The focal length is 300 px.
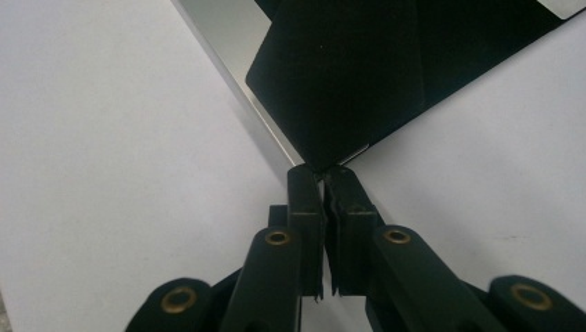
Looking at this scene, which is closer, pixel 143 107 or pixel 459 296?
pixel 459 296

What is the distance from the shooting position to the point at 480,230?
106 mm

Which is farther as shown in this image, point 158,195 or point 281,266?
point 158,195

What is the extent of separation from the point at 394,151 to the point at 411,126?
13mm

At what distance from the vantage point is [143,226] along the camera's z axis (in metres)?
0.113

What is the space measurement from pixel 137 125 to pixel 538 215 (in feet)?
0.522

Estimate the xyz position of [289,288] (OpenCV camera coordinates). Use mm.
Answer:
(0, 22, 55)

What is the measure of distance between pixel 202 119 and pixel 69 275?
7.6cm

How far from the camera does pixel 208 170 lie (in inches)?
4.67

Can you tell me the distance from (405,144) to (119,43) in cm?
13.8

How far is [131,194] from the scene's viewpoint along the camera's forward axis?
0.117 metres

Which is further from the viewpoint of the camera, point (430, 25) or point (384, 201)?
point (430, 25)

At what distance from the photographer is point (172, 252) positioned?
11.0cm

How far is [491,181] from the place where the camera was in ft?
0.366

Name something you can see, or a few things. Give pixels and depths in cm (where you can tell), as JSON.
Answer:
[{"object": "plate", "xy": [235, 42], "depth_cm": 13.7}, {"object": "black sheet", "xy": [346, 76]}]

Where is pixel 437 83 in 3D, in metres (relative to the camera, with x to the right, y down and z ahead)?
(0.060, -0.034, 0.124)

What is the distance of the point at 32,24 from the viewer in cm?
14.7

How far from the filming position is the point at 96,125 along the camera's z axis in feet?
0.419
